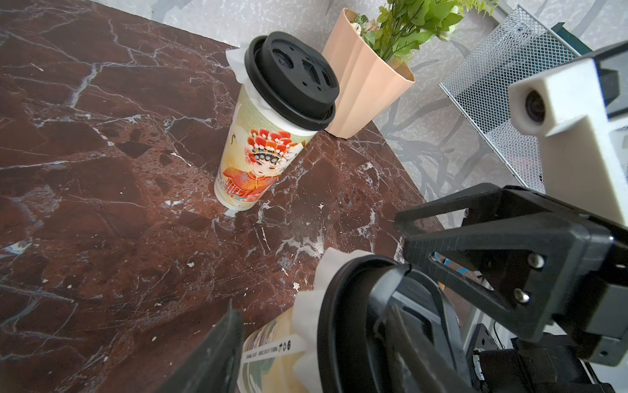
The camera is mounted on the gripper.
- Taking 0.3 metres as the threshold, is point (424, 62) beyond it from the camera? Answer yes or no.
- yes
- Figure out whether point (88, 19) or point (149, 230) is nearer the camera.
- point (149, 230)
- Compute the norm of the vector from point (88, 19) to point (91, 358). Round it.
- 0.41 metres
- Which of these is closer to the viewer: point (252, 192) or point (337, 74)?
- point (252, 192)
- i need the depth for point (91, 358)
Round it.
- 0.17 metres
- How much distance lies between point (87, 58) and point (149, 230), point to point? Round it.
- 0.24 metres
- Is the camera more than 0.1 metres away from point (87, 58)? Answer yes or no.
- yes
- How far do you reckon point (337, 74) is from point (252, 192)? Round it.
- 0.30 metres
